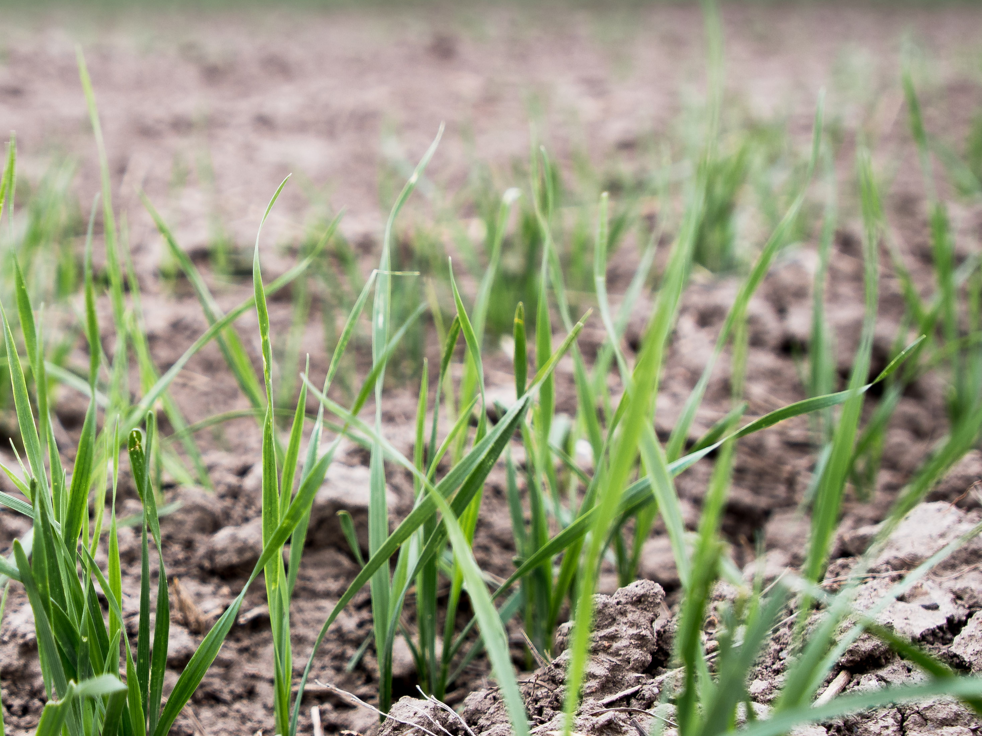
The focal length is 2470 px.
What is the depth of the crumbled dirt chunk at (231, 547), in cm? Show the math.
Endpoints: (260, 518), (209, 569)
Actual span ≈ 2.5 cm
Apparent span = √((260 − 209)² + (569 − 518)²) = 72 px
Distance from the camera = focal length × actual span ÷ apparent span = 2470 × 2.5 ÷ 72 = 85.8 cm
